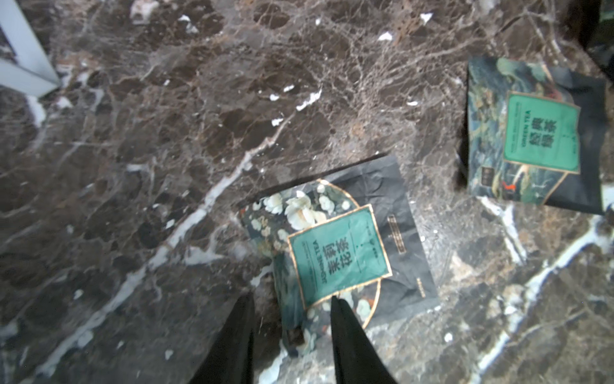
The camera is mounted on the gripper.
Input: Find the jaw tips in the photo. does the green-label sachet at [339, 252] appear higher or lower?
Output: higher
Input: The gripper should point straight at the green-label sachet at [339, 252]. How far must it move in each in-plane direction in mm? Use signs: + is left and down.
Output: (-20, -8)
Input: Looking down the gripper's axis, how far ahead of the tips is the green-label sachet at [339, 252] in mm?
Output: 25
